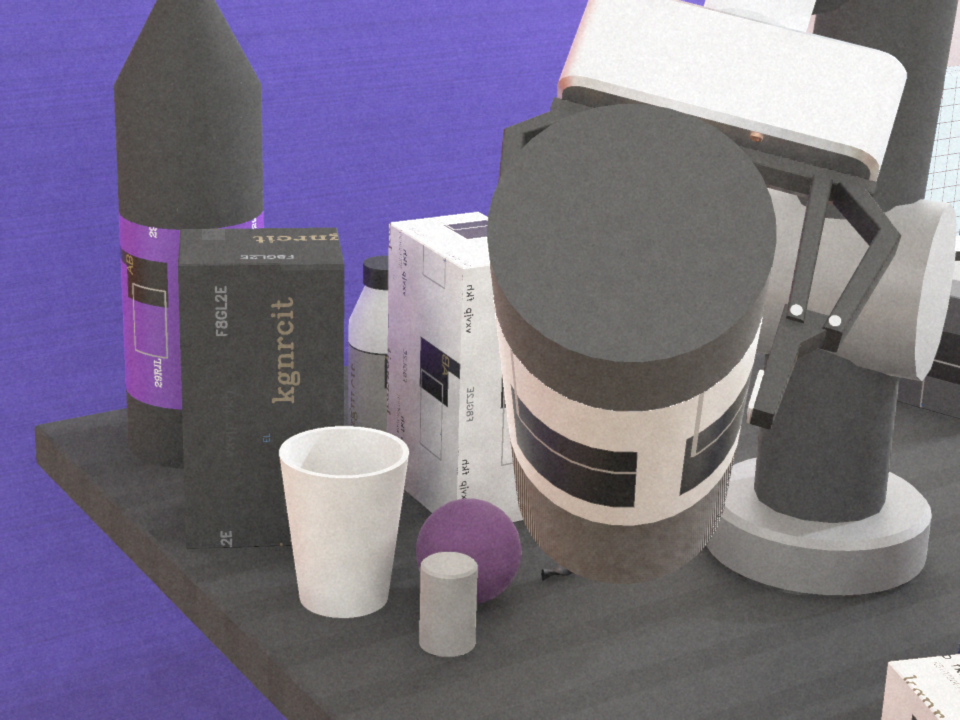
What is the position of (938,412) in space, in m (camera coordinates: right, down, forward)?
(0.315, 0.036, 1.294)

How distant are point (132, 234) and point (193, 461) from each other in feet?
0.535

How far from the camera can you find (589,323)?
56.1 cm

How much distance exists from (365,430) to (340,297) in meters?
0.074

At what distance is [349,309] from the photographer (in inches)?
58.37

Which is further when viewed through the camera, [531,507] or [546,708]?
[546,708]

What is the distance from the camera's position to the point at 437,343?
1080mm

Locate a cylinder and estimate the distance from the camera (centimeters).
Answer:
(448, 604), 95.0 centimeters

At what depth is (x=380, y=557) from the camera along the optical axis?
0.991m

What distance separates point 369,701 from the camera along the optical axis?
3.018 ft

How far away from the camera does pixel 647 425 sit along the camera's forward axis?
0.604m

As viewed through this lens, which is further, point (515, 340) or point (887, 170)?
point (887, 170)

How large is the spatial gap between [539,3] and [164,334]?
0.497m

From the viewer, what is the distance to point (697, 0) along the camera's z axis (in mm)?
1572

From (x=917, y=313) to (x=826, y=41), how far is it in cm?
26.0

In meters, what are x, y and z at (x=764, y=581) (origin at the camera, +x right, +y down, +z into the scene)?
(0.157, 0.122, 1.039)

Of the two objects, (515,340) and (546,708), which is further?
(546,708)

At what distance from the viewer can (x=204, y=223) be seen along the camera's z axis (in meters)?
1.119
